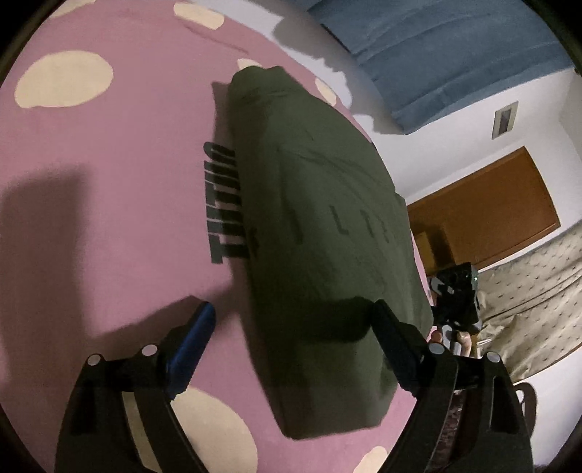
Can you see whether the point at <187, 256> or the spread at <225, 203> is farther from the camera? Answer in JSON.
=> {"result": "spread at <225, 203>"}
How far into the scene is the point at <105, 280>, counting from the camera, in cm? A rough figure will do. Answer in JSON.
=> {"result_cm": 8}
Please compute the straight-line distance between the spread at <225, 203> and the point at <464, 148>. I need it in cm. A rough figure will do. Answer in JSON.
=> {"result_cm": 193}
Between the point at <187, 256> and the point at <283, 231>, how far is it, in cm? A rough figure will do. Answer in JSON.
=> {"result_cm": 6}
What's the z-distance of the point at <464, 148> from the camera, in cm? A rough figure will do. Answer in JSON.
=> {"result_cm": 124}
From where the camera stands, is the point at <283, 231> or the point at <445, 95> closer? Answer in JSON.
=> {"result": "point at <283, 231>"}
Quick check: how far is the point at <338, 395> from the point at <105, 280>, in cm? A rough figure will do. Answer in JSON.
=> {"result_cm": 14}
